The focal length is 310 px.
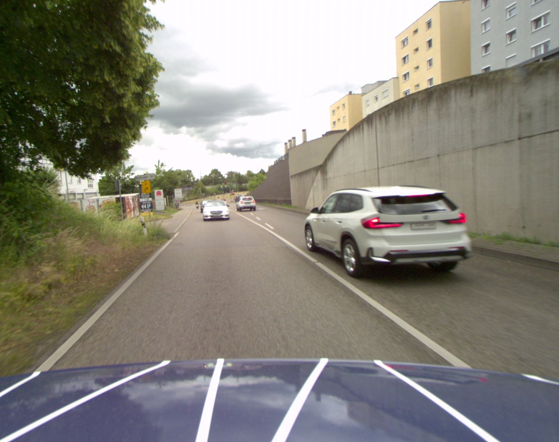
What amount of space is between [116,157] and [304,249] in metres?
5.48

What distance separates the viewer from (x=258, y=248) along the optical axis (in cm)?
830

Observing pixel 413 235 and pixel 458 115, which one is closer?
pixel 413 235

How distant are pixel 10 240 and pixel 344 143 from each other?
15.7 m

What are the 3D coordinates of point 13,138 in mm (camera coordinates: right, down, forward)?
(-6835, -2114, 6631)

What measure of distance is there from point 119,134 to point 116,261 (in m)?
3.23

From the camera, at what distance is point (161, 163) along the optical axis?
55.4m

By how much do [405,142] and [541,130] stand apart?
4.79 metres

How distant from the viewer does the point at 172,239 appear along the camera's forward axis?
11.8 meters

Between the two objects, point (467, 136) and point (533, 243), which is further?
point (467, 136)

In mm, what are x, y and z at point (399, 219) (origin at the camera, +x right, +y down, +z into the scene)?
(1602, -32, 4725)

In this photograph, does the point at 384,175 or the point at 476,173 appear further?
the point at 384,175

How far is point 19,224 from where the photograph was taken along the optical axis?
553 centimetres

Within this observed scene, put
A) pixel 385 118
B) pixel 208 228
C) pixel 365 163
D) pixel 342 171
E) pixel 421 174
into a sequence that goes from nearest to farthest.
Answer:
1. pixel 421 174
2. pixel 385 118
3. pixel 365 163
4. pixel 208 228
5. pixel 342 171

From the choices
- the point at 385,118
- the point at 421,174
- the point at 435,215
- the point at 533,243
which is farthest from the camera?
the point at 385,118

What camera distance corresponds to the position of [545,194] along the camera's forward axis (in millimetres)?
7391

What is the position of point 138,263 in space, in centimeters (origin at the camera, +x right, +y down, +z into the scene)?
(-376, 113, 759)

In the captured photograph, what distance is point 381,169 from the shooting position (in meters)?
13.8

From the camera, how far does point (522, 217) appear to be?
796cm

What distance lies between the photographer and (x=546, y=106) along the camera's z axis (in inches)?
280

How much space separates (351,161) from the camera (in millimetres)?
16750

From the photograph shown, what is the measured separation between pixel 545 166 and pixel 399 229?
4.64 m

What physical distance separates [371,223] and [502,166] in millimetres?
5035
